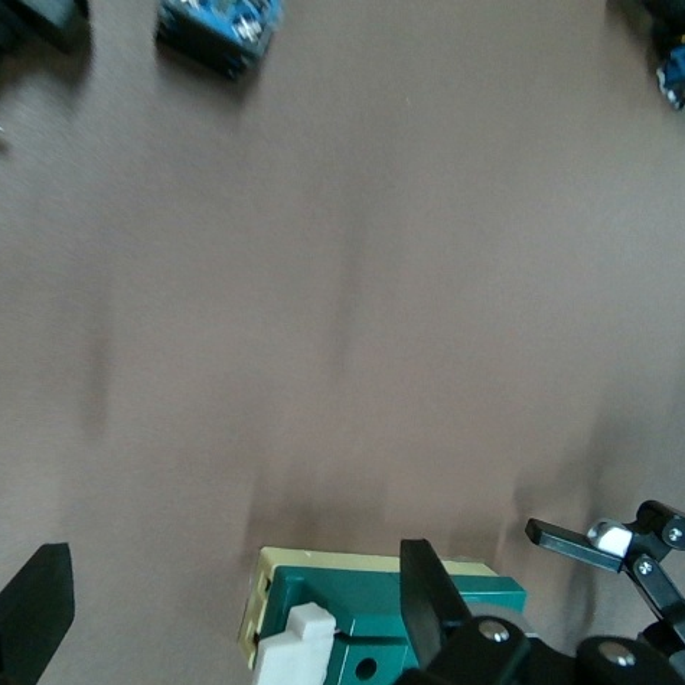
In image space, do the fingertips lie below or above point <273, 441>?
below

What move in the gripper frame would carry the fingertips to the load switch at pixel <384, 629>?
right by 4.9 centimeters; down by 3.9 centimeters; forward by 2.1 centimeters

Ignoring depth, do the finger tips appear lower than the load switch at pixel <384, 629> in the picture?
no

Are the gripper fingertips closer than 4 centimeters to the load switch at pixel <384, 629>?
no

